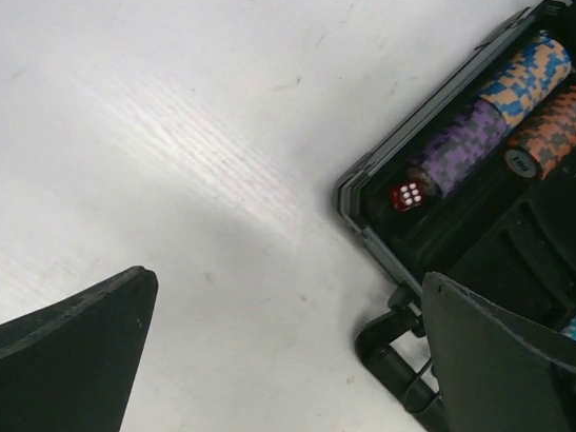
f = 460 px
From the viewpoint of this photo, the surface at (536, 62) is 314 mm away.
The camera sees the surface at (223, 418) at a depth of 331 mm.
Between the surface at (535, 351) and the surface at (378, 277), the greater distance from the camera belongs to the surface at (378, 277).
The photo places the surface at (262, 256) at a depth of 331 mm.
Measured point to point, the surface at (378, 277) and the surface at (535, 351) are 272 mm apart.
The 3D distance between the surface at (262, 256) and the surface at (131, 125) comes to 126 mm.
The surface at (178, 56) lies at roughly 312 mm from the camera.
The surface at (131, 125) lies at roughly 309 mm from the camera.
